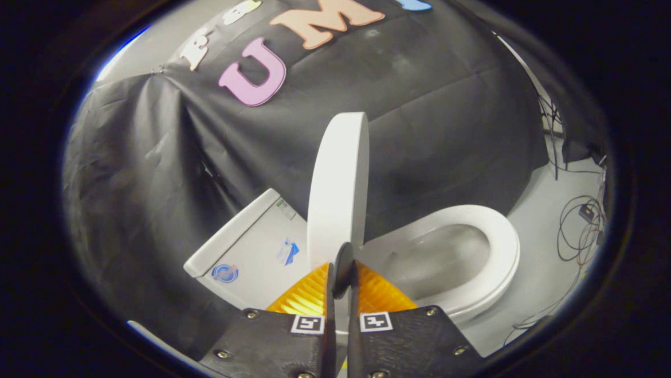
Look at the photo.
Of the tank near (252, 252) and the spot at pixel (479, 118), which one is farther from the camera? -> The spot at pixel (479, 118).
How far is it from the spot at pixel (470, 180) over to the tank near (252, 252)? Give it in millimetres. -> 641 millimetres.
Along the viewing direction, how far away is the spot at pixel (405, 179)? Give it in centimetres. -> 56.0 centimetres.
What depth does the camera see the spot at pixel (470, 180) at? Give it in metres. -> 0.505 metres.
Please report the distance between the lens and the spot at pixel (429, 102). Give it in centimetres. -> 43.5 centimetres.
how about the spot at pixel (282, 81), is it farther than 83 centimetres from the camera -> No.
